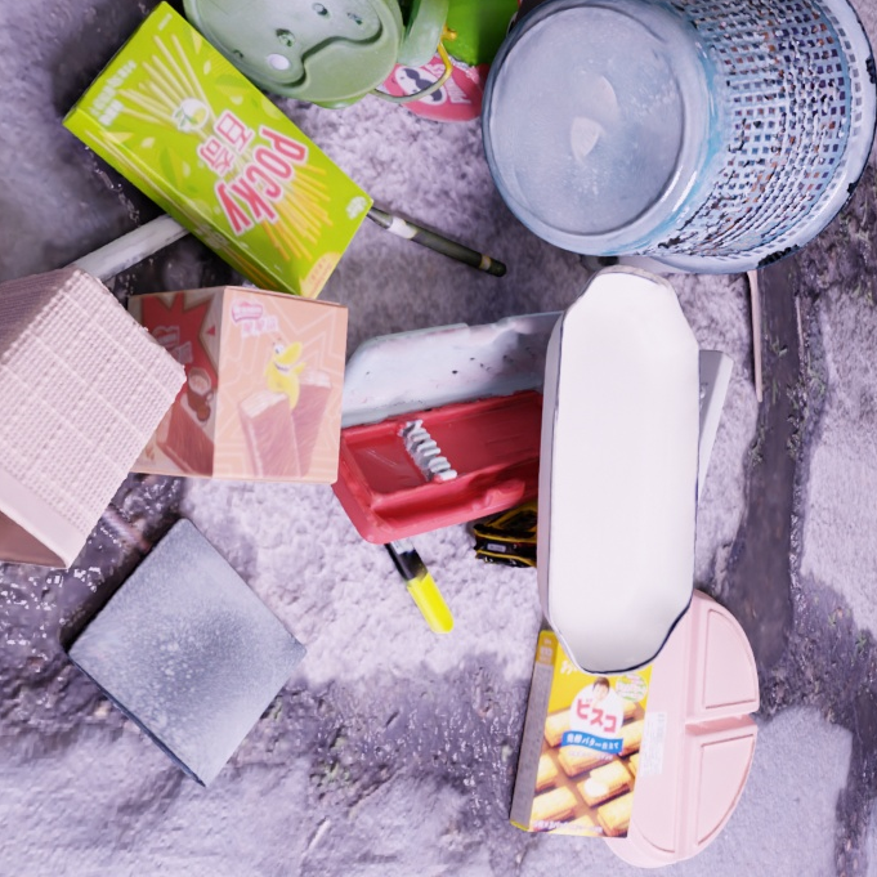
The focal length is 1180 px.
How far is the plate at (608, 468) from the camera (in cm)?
77.8
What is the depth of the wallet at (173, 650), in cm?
64.6
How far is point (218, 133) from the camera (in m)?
0.62
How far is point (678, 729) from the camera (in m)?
0.96
